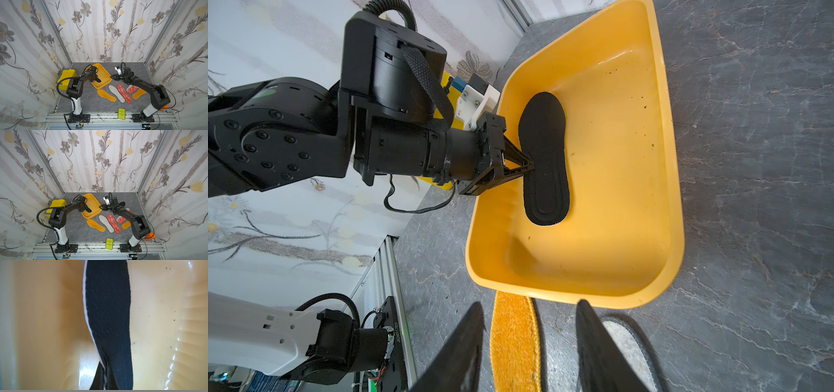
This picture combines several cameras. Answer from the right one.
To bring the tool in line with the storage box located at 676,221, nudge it right.
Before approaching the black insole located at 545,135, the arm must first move 3.1 centimetres to the right and 0.2 centimetres up.
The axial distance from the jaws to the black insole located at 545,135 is 29.5 centimetres.
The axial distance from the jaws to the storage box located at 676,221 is 7.1 centimetres.
